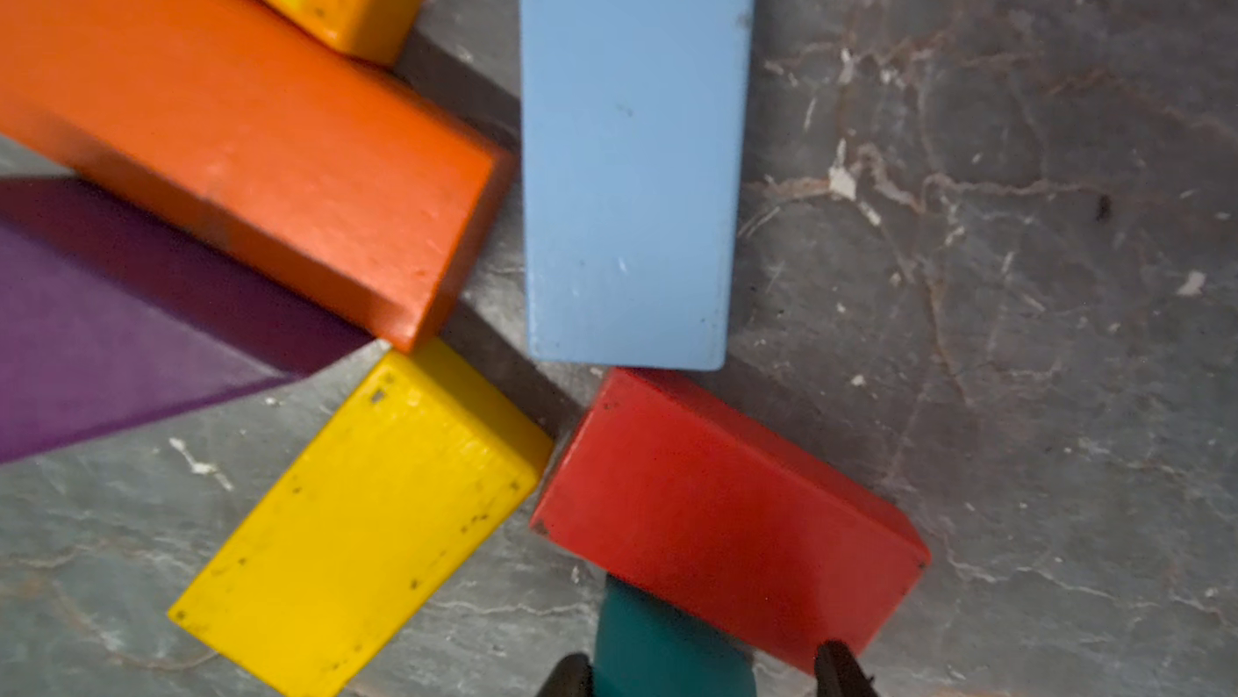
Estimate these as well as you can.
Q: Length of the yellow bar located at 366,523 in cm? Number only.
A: 6.1
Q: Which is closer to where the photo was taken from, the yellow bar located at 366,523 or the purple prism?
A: purple prism
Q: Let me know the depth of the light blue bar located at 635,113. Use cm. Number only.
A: 7.6
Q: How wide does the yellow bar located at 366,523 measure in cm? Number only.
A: 2.8
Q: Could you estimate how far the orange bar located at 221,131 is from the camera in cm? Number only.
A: 7.3
